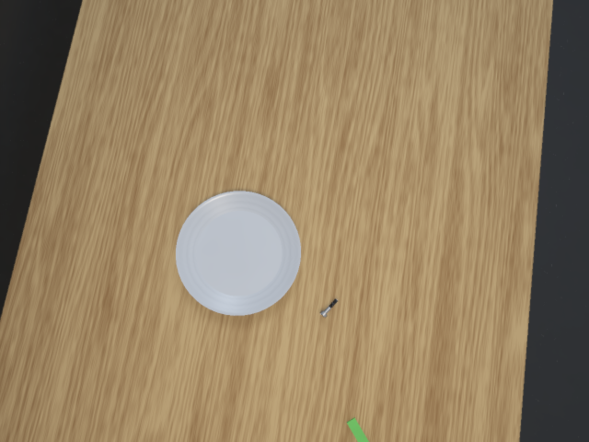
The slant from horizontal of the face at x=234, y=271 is 0°.
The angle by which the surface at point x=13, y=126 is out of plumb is 0°.
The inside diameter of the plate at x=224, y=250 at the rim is 167 millimeters.
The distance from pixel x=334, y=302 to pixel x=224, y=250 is 166 millimeters.
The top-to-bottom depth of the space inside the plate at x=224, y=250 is 11 millimeters.
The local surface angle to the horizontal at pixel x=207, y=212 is 24°.
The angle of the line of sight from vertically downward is 10°.
